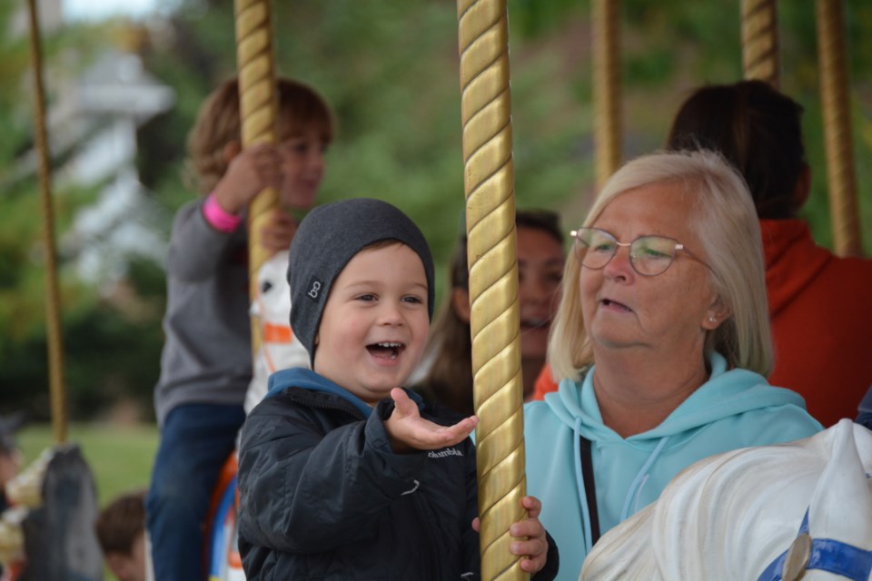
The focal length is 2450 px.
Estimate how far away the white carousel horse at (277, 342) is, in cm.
559.2
